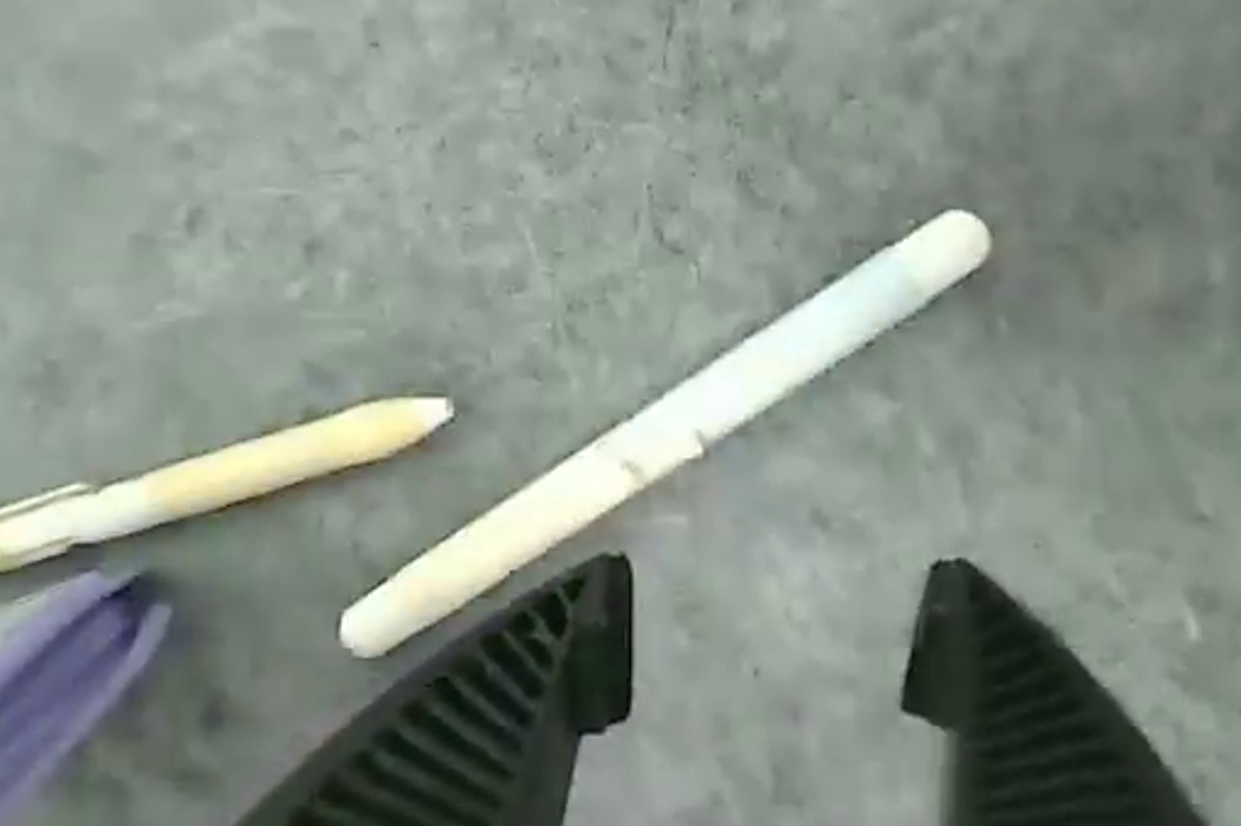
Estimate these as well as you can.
gripper opening for the white pen at pixel column 669, row 432 (centimetres): 1.3
the yellow pen at pixel column 196, row 483 distance from viewpoint (centimetres): 22.8
the white pen at pixel column 669, row 432 camera distance (centimetres): 19.9
the white pen at pixel column 669, row 432 actual length (centimetres): 14.6
